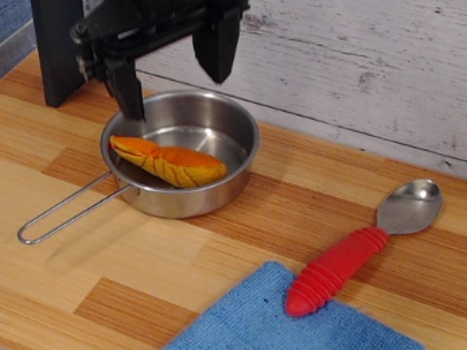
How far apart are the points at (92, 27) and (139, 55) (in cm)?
3.4
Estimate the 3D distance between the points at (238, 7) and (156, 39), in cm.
4.8
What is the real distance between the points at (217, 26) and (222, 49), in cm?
1.7
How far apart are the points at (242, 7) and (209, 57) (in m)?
0.037
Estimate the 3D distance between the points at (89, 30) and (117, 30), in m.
0.014
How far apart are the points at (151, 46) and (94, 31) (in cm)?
3.7
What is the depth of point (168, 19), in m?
0.418
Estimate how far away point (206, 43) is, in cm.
46.9
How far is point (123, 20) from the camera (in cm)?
41.7
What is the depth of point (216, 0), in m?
0.438
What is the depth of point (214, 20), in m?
0.442
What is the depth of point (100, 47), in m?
0.423
